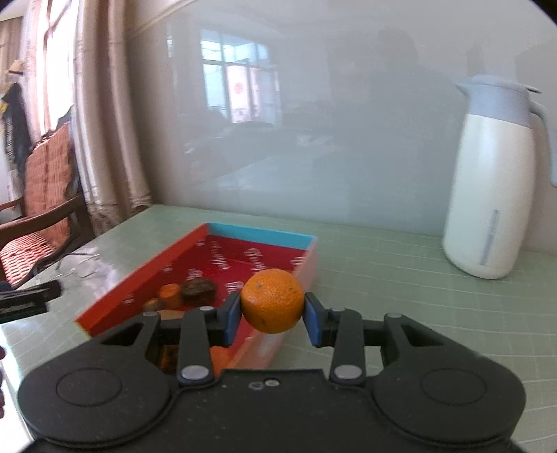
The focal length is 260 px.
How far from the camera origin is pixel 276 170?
511 millimetres

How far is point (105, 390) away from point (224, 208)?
591mm

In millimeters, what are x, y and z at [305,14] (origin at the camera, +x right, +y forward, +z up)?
(58, 336, 400)

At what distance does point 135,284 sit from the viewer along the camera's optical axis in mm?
267

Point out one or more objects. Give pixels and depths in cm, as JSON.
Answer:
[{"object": "red box", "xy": [195, 244], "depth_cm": 35.8}, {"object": "tangerine", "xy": [272, 301], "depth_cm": 11.2}, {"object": "white jug", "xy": [491, 195], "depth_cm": 23.0}]

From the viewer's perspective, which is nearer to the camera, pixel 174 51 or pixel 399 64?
pixel 399 64

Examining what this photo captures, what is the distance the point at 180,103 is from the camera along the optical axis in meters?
0.550

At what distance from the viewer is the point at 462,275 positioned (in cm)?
28.8

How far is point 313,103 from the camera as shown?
416 millimetres

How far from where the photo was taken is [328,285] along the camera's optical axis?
0.315 meters

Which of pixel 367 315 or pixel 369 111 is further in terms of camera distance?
pixel 369 111

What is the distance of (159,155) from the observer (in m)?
0.655

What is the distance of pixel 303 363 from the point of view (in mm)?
217

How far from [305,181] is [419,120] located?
0.244 meters

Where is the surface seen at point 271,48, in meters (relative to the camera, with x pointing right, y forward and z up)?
(-0.002, 0.398, 0.356)

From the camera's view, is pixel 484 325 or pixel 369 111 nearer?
pixel 484 325

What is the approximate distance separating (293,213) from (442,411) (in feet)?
1.649

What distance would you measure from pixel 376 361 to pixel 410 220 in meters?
0.299
